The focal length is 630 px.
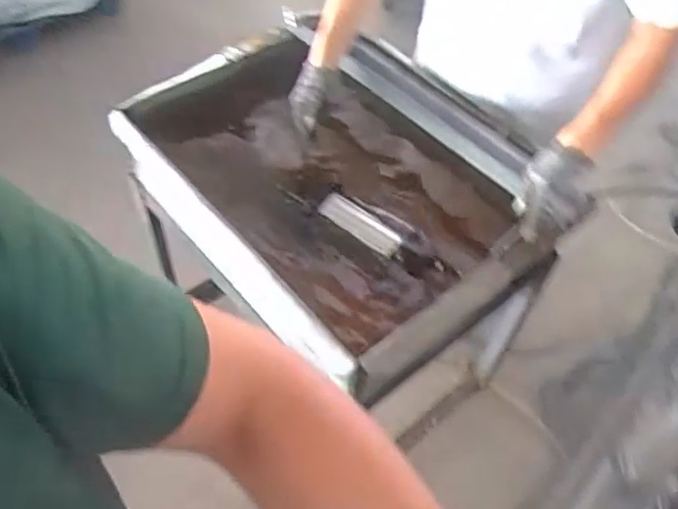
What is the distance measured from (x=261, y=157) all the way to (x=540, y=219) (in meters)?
0.565

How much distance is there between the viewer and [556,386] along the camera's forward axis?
181.0 centimetres

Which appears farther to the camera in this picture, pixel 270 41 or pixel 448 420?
pixel 448 420

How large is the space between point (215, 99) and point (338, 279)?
497mm

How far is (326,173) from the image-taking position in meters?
1.245

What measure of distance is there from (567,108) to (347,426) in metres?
0.992

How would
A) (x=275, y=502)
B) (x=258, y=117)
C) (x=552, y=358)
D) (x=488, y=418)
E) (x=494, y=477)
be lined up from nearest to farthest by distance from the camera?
(x=275, y=502)
(x=258, y=117)
(x=494, y=477)
(x=488, y=418)
(x=552, y=358)

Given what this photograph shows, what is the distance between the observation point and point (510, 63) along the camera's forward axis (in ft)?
4.697

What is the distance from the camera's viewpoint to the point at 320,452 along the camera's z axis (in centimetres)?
39.9

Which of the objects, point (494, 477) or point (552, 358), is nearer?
point (494, 477)

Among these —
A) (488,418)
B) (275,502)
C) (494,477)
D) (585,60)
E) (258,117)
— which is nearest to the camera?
(275,502)

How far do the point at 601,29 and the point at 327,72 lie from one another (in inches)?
19.22

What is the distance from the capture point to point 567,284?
2361 millimetres

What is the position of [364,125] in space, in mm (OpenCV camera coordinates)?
(54, -272, 1320)

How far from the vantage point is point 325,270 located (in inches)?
43.70

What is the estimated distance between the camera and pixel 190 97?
4.277ft

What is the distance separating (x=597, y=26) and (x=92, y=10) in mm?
1762

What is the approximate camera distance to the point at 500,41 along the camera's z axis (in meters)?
1.378

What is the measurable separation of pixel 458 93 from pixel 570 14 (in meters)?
0.268

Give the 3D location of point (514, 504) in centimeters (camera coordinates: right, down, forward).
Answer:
(37.0, 52.6, 134.2)

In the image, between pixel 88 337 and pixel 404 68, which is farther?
pixel 404 68

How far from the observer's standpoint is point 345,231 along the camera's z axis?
1.163 meters

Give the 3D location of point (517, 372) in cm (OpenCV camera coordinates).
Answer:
(50.9, 33.4, 180.9)
